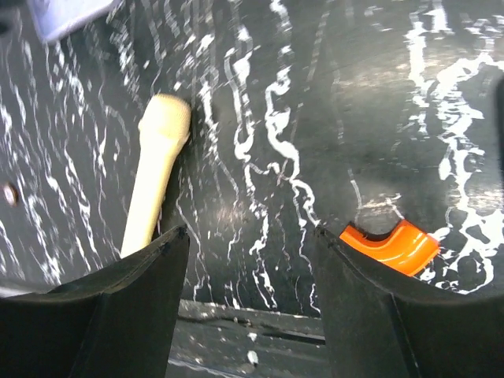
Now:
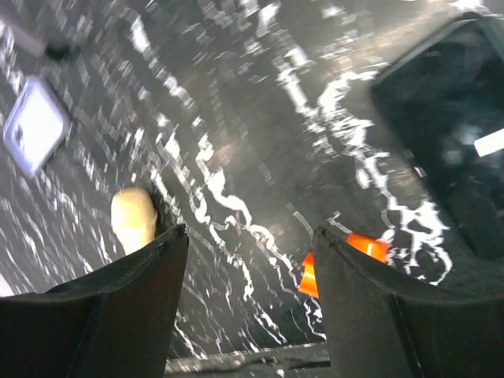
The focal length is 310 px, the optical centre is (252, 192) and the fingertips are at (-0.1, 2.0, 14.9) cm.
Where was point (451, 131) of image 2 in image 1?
out of view
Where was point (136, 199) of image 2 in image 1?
[178, 108]
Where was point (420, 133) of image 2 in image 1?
out of view
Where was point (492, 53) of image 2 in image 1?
out of view
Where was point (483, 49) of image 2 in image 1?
out of view
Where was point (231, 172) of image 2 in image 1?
[298, 117]
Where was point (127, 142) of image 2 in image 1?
[188, 45]
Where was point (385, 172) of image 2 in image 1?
[471, 170]
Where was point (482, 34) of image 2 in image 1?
out of view
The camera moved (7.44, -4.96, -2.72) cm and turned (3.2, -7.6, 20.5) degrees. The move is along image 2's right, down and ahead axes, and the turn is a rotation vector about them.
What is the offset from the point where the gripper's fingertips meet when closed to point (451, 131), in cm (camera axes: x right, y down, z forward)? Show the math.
In image 1: out of view, so can't triangulate
Depth ≈ 19.3 cm
Right of the camera ≈ 12.6 cm
Down from the camera ≈ -3.8 cm
From the fingertips = (right, down, depth) − fingertips = (12.6, -3.8, 19.3) − (-0.1, 2.0, 14.9) = (12.7, -5.8, 4.4) cm
Between the fingers? no
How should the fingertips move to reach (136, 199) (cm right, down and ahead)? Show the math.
In image 1: (178, 108)
Lens distortion: small
Corrected for the turn = (178, 108) rotated by (-3.2, 7.6, -20.5) degrees = (200, 151)
Shift in x = 200 − 136 = 64 px
Pixels from centre = 200 − 252 = -52 px
Depth = (focal length × move right − pixels from centre × move ahead) ÷ shift = (310 × 7.44 − (-52) × (-2.72)) ÷ 64 = (2306.4 − 141.44) ÷ 64 = 2164.96 ÷ 64 = 33.8 cm
Right of the camera = (x − centre x) × depth ÷ focal length = (136 − 252) × 33.8 ÷ 310 = -12.6 cm
Down from the camera = (y − centre y) × depth ÷ focal length = (199 − 192) × 33.8 ÷ 310 = 0.8 cm
From the fingertips = (right, down, depth) − fingertips = (-12.6, 0.8, 33.8) − (-0.1, 2.0, 14.9) = (-12.5, -1.2, 18.9) cm
Between the fingers? no
